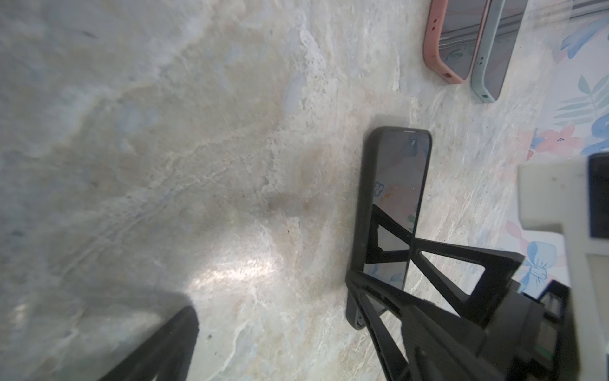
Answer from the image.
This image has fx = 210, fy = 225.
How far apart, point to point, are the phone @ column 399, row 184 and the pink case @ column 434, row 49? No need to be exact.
4 inches

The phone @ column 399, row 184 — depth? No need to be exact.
6 inches

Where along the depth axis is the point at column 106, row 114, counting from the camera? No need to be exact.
3 inches

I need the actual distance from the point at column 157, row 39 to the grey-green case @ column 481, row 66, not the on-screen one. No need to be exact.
11 inches

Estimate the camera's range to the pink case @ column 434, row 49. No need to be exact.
6 inches

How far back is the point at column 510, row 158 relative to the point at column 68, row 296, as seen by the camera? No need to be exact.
13 inches

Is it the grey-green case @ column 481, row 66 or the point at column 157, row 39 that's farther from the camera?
the grey-green case @ column 481, row 66

